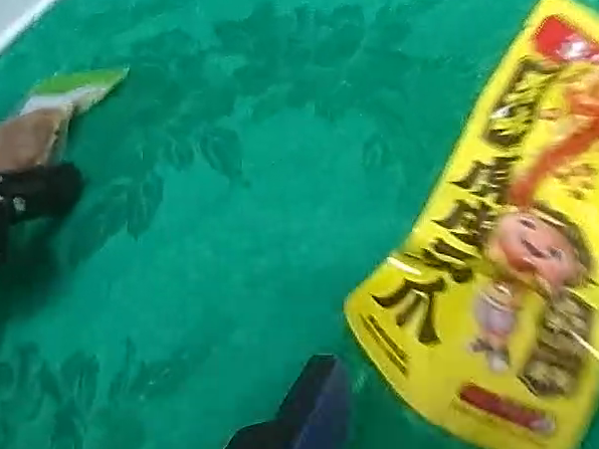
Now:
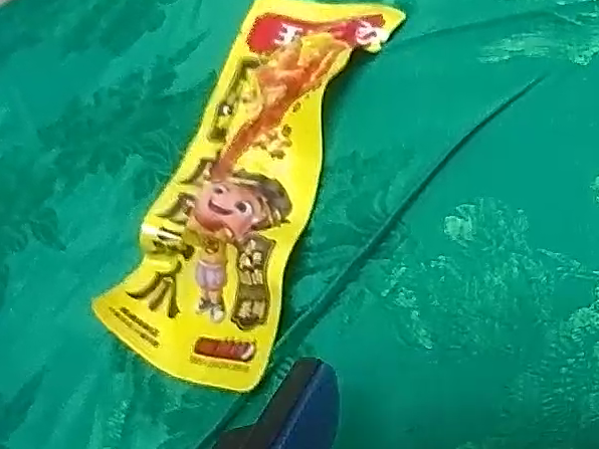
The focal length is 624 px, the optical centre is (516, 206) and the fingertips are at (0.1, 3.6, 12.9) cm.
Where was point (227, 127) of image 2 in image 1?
[517, 138]
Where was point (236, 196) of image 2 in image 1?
[546, 237]
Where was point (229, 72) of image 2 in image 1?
[509, 67]
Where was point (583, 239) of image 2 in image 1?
out of view
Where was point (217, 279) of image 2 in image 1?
[504, 324]
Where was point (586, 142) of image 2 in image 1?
out of view
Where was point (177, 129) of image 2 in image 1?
[415, 100]
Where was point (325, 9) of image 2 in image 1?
out of view
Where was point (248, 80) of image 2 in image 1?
[543, 90]
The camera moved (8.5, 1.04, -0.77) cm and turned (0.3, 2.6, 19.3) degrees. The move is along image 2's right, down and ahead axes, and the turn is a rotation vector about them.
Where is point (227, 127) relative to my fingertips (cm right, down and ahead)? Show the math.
Match in image 1: (517, 138)
Lens distortion: too large to triangulate
Depth ≈ 20.4 cm
Right of the camera ≈ -10.3 cm
Down from the camera ≈ -2.8 cm
From the fingertips = (right, down, depth) - fingertips = (-10.3, -2.8, 20.4) - (0.1, 3.6, 12.9) = (-10.4, -6.4, 7.5) cm
Is that point where the fingertips would close? no
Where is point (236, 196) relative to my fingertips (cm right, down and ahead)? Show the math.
Match in image 1: (546, 237)
Lens distortion: large, but it mostly cancels out here
With the camera's turn undone = (546, 237) rotated by (-0.3, -2.6, -19.3) degrees = (527, 233)
Shift in x = 527 - 236 = 291 px
Pixels from centre = 527 - 516 = 11 px
Depth = (focal length * move right - pixels from centre * move ahead) / shift = (624 * 8.5 - 11 * (-0.77)) / 291 = (5304 - (-8.47)) / 291 = 5312.47 / 291 = 18.3 cm
Right of the camera ≈ -8.8 cm
Down from the camera ≈ -0.3 cm
From the fingertips = (right, down, depth) - fingertips = (-8.8, -0.3, 18.3) - (0.1, 3.6, 12.9) = (-8.9, -3.9, 5.4) cm
Is that point where the fingertips would close? no
